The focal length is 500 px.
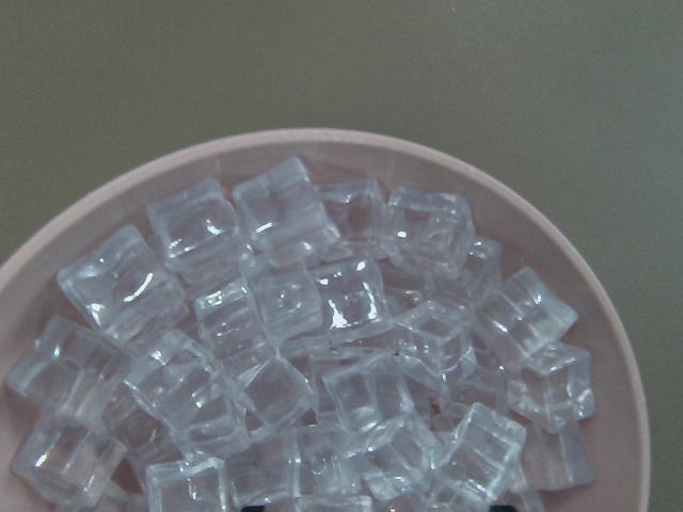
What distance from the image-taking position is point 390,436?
0.16 meters

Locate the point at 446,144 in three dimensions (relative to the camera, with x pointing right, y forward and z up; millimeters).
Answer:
(49, 233, 54)

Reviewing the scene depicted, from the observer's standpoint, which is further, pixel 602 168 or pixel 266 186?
pixel 602 168

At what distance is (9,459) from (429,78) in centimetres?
21.7

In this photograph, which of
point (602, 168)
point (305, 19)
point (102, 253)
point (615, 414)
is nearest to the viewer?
point (102, 253)

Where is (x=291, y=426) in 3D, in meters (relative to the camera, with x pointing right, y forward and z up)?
(-0.017, 0.172, -0.058)

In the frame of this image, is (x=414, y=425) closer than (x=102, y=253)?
No

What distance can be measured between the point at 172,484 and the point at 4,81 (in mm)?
165

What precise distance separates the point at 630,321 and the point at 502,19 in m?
0.17

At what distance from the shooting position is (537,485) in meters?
0.17

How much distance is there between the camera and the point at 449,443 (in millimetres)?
165

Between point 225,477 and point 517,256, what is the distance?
0.402ft

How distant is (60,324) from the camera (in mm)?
141

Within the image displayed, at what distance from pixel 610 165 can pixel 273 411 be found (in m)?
0.21

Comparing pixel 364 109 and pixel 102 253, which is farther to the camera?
pixel 364 109

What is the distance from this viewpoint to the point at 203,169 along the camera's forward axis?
0.410ft

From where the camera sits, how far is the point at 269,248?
14.4cm

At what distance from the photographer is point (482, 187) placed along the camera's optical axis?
0.14 m

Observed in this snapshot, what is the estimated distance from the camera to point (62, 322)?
0.14 metres

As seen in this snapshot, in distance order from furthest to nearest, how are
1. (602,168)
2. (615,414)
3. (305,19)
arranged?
1. (602,168)
2. (305,19)
3. (615,414)

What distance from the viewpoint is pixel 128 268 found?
13.4cm

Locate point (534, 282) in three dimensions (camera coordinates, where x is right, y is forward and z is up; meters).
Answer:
(0.060, 0.155, -0.007)

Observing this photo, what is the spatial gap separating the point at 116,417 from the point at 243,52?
152mm
